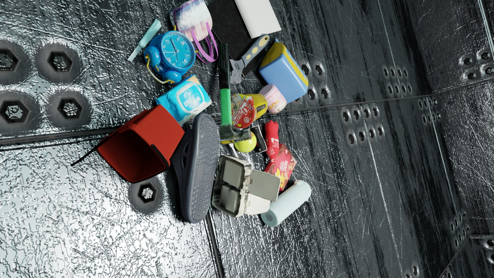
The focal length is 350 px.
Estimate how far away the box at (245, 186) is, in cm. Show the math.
Edge pixels: (213, 186), (279, 186)
Physical size: about 16.7 cm
Apparent size = 279 - 213 = 66 px
Distance = focal length * physical size / apparent size = 350 * 16.7 / 66 = 88.6 cm
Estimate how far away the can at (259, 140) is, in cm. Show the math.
Edge pixels: (255, 126), (262, 152)
Physical size: about 8.3 cm
Apparent size = sqrt((262 - 255)^2 + (152 - 126)^2) = 27 px
Distance = focal length * physical size / apparent size = 350 * 8.3 / 27 = 107.6 cm
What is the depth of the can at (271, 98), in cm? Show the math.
Edge pixels: (264, 86), (281, 110)
Physical size: about 9.6 cm
Apparent size = sqrt((281 - 264)^2 + (110 - 86)^2) = 29 px
Distance = focal length * physical size / apparent size = 350 * 9.6 / 29 = 115.9 cm
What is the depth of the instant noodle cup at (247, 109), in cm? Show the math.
Edge pixels: (231, 110), (267, 110)
Physical size: about 10.6 cm
Apparent size = 267 - 231 = 36 px
Distance = focal length * physical size / apparent size = 350 * 10.6 / 36 = 103.1 cm
